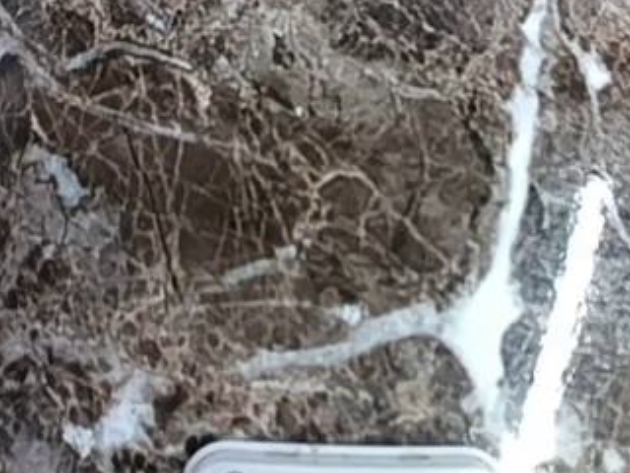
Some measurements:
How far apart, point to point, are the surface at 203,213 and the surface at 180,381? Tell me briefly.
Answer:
The estimated distance from the surface at 180,381 to the surface at 203,213 is 3.0 cm.
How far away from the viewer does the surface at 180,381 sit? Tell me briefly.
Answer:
The surface at 180,381 sits 11.7 cm from the camera.
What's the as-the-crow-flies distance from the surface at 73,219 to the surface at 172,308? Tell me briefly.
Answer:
The real-world distance between the surface at 73,219 and the surface at 172,308 is approximately 2.5 cm.
